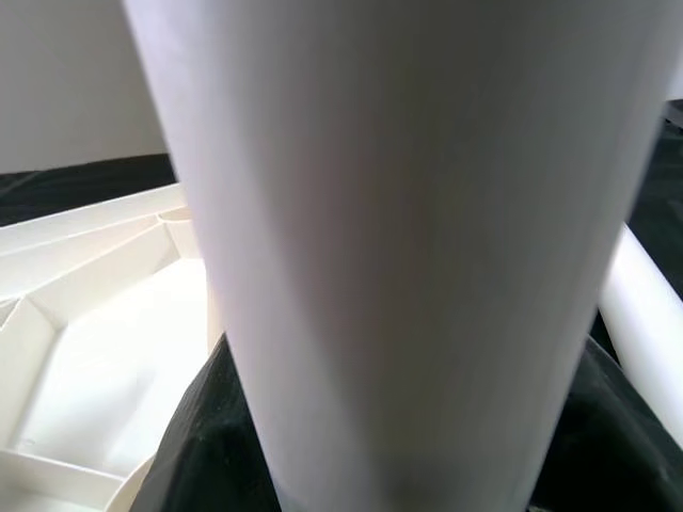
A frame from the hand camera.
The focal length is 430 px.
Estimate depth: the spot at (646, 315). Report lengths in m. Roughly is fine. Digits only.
0.20
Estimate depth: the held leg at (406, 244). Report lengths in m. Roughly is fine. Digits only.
0.05
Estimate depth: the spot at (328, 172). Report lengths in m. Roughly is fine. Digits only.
0.04
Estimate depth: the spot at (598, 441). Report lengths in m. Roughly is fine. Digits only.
0.06
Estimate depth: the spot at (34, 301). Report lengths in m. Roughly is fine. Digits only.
0.29
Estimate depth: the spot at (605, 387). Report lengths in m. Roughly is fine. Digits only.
0.06
